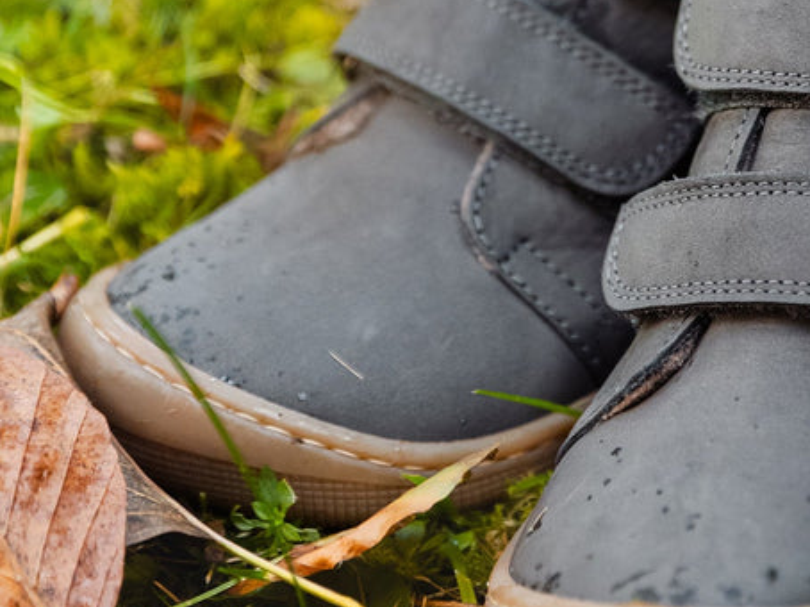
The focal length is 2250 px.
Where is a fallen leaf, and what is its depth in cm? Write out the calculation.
Pixel: (371, 525)
Endpoints: (234, 593), (495, 450)
Span in pixels = sqrt((495 - 234)^2 + (593 - 450)^2) = 298 px
Physical span ≈ 5.0 cm
Distance = focal length * physical span / span in pixels = 2250 * 5.0 / 298 = 37.8 cm
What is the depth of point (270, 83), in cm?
50.3
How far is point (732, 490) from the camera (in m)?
0.348
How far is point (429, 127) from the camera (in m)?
0.424
